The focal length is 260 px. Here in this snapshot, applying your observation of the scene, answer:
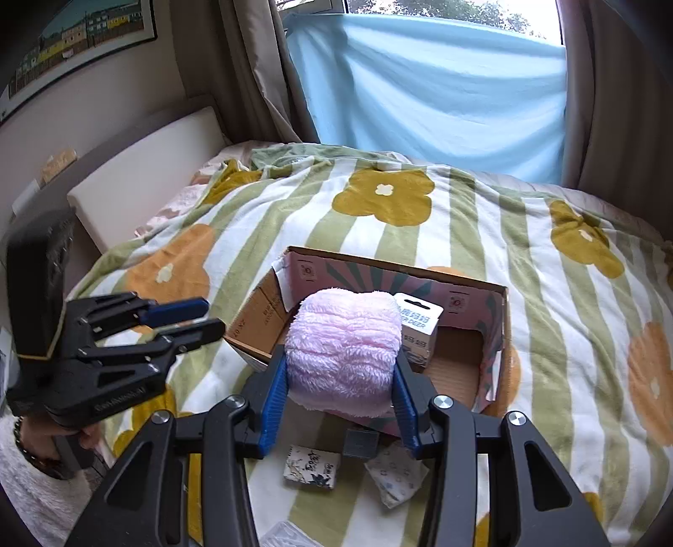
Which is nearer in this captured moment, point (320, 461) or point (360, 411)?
point (360, 411)

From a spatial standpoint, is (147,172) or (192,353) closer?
(192,353)

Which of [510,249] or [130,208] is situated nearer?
[510,249]

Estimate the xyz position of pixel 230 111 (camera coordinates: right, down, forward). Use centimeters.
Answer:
(-47.1, -78.4, 87.9)

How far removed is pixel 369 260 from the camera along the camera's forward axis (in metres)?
0.339

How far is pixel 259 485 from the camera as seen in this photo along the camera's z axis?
0.252 meters

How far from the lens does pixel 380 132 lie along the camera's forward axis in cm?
92.2

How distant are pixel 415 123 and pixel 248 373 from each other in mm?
1017

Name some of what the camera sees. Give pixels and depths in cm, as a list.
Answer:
- fluffy pink cloth [343, 358]: 10.5 cm
- white pouch [395, 478]: 21.4 cm
- patterned packet [311, 465]: 25.4 cm
- white headboard [143, 177]: 60.9 cm
- small dark block [361, 442]: 25.6 cm

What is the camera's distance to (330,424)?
301 mm

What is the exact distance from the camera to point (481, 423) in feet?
0.216

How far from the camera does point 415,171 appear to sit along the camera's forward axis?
648mm

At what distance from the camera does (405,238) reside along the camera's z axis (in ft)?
1.604

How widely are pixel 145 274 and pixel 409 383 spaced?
23.55 inches

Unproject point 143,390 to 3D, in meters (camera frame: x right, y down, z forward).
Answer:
(-0.101, 0.054, 0.099)

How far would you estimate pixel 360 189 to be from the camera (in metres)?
0.639

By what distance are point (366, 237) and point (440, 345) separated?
0.831ft

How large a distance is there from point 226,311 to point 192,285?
111mm
